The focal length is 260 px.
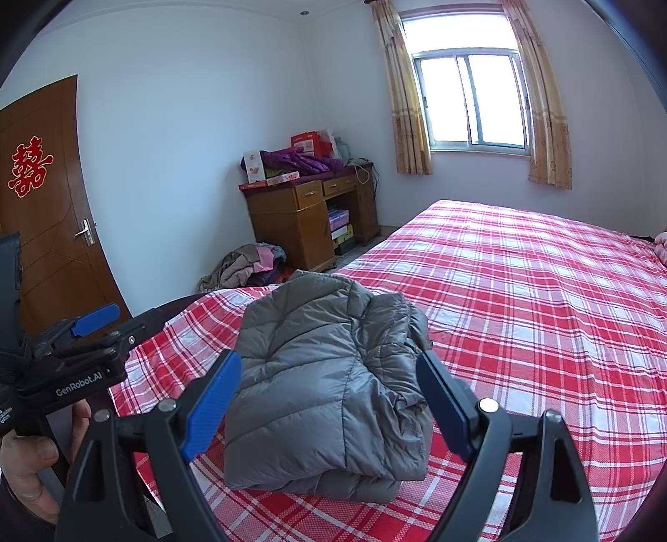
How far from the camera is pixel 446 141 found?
6.300ft

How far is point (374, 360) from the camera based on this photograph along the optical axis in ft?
0.889

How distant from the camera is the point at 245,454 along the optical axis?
0.203 m

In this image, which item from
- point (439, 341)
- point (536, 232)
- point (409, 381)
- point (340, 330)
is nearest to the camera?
point (409, 381)

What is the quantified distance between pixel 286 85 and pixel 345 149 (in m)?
0.967

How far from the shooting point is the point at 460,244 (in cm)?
75.4

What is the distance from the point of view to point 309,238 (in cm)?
187.9

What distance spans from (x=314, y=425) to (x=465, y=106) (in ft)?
8.397

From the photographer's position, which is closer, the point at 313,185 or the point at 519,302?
the point at 519,302

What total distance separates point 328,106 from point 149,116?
190.2cm

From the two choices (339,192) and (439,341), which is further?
(339,192)

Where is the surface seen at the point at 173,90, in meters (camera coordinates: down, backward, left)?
(-1.475, -1.247, 1.146)

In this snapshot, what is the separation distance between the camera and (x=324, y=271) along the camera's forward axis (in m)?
2.086

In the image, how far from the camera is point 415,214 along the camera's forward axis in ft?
7.886

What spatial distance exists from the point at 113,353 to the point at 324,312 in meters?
0.273

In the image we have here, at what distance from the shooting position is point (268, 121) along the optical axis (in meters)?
1.986

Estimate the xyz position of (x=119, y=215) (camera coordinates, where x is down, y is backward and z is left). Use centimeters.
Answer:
(-46.1, -124.4, 136.9)
